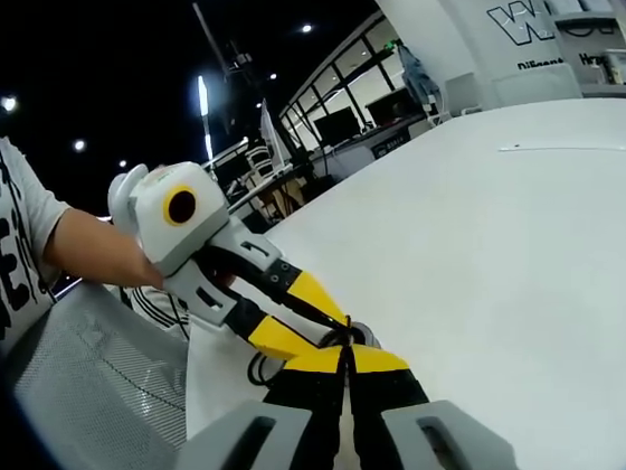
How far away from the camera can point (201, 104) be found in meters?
2.730

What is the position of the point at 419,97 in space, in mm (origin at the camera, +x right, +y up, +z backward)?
(1000, 1342, -1846)

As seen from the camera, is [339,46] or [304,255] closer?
[304,255]

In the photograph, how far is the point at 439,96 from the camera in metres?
1.780

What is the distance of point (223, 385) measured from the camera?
0.589ft

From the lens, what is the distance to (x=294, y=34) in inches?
102.35

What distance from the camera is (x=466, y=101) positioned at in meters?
1.583

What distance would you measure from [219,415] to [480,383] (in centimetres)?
19.2

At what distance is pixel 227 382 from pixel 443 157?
1.712ft

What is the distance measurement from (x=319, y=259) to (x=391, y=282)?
0.136 meters

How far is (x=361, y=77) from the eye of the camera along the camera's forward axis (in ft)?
10.610

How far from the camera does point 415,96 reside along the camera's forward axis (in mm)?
1927

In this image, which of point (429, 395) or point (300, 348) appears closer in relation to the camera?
point (429, 395)

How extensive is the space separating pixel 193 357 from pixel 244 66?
89.6cm

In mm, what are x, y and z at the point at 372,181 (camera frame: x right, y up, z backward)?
(136, 122, -520)

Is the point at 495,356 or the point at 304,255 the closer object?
the point at 495,356

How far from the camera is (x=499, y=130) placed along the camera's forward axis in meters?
0.393
